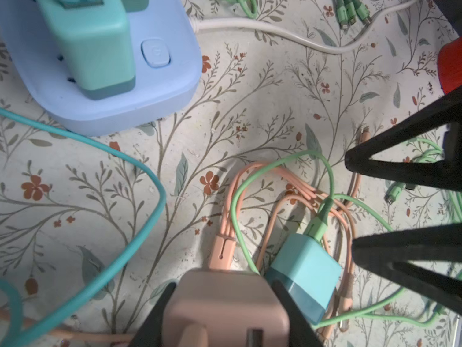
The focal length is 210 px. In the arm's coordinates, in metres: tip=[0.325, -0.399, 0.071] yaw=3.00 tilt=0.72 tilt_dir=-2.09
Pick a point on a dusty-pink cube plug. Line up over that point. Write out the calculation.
Dusty-pink cube plug: pixel (224, 309)
Spot straight below the gripper: (221, 294)
Error right in the image ≈ -0.008 m
Error up in the image ≈ 0.006 m, ignoring height (the point only appears below the landing spot because of the viewpoint)
Image right, in the arm's axes = (cos(yaw), sin(yaw)) = (cos(3.00), sin(3.00)) = (-0.990, 0.141)
Image up, in the arm's axes = (-sin(yaw), cos(yaw)) = (-0.141, -0.990)
Move = error right · image right + error up · image up = -0.008 · (-0.990, 0.141) + 0.006 · (-0.141, -0.990) = (0.007, -0.007) m
Goal = tip + move = (0.325, -0.399) + (0.007, -0.007) = (0.332, -0.406) m
Length of the move = √(0.007² + (-0.007)²) = 0.010 m
Lined up to begin with (within 0.02 m)? 0.010 < 0.02, so yes
